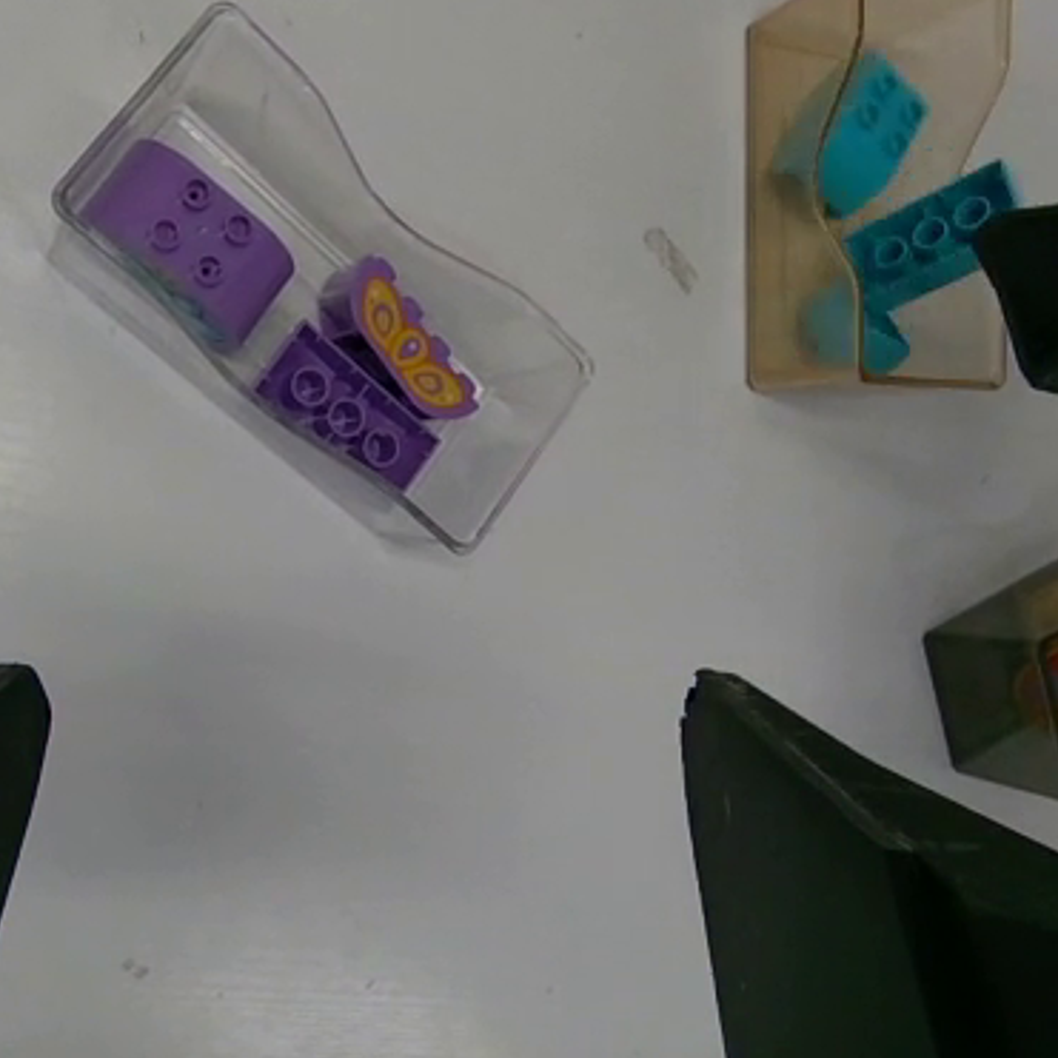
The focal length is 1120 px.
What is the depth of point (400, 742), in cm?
41.4
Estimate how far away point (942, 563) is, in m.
0.523
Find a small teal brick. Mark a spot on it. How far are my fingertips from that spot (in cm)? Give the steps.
Where the fingertips would meet: pixel (339, 697), depth ≈ 14.9 cm
Small teal brick: pixel (913, 249), depth ≈ 41.5 cm
Ahead = object depth − fingertip depth = 41.5 − 14.9 = 26.6 cm
Right of the fingertips ≈ 20.4 cm
Down from the fingertips ≈ -13.7 cm
Total distance = √(ahead² + right² + down²) = √(26.6² + 20.4² + (-13.7)²) = 36.2 cm
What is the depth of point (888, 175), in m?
0.447
